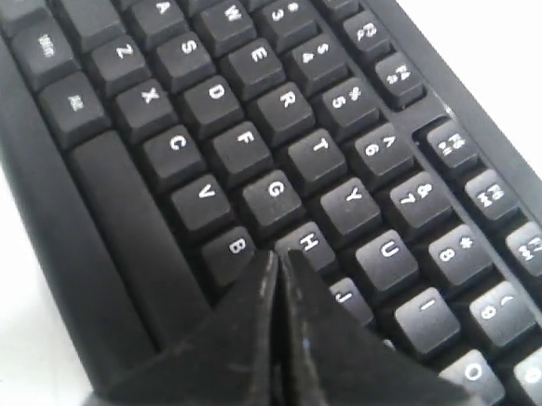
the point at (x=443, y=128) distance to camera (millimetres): 144
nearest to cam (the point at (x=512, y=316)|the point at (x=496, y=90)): point at (x=512, y=316)
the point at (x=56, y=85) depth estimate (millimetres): 148
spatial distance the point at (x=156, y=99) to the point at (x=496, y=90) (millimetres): 125
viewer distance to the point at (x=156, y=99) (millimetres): 146
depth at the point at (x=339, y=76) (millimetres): 151
